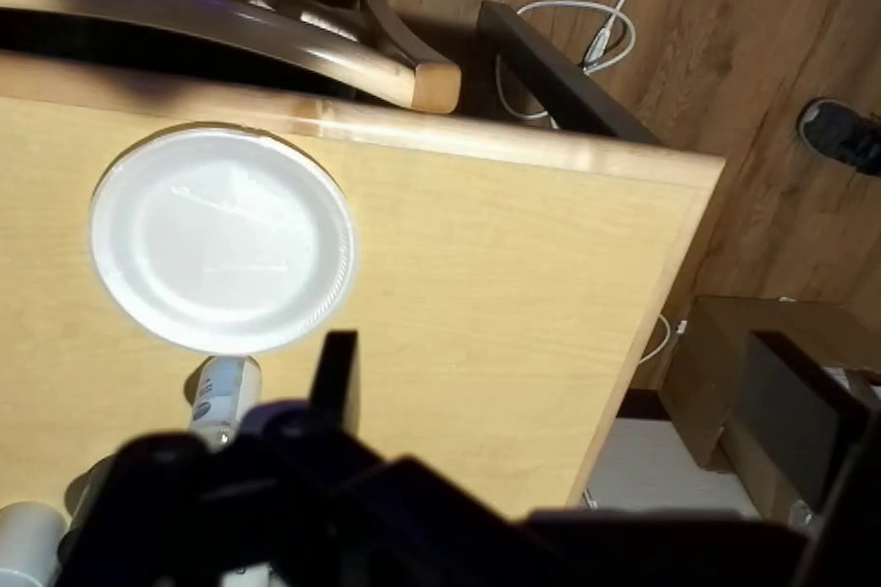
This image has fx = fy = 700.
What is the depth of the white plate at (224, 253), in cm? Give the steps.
Actual size ≈ 21.9 cm
Edge pixels: (90, 241), (354, 241)
Apparent size = 354 − 90 = 264 px
Depth = focal length × actual size / apparent size = 700 × 21.9 / 264 = 58.1 cm
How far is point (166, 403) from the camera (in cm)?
69.6
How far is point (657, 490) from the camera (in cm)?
163.7
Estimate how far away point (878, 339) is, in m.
1.723
